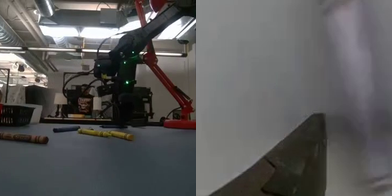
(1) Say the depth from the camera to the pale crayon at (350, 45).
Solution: 10.5 cm
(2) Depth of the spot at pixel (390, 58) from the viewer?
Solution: 10.5 cm
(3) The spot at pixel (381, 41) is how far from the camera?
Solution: 10.4 cm
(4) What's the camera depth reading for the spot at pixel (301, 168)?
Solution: 7.2 cm
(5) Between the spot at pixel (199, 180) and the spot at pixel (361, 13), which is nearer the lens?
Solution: the spot at pixel (361, 13)
